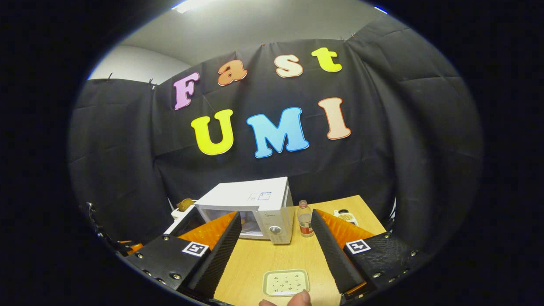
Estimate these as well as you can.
Can you estimate how far point 275,184 is from point 269,184 (cm)? Tell me briefly.
Going straight from point 269,184 to point 275,184 covers 3 centimetres.
Going by depth from the camera, is point 282,208 the nearer one relative to point 269,184?
Yes.
Please tell me the depth of point 342,229 as seen from the camera. (Unit: cm) Tell me briefly.
The depth of point 342,229 is 9 centimetres.
Compute the depth of point 325,91 in camera coordinates. (Unit: cm) Tell me briefly.
From the viewpoint of this photo, point 325,91 is 74 centimetres away.
Give the depth of point 285,73 relative to the camera. (Unit: cm) Tell me briefly.
The estimated depth of point 285,73 from the camera is 76 centimetres.
Please tell me the depth of point 275,184 as seen from the camera. (Unit: cm) Tell me briefly.
Point 275,184 sits 60 centimetres from the camera.
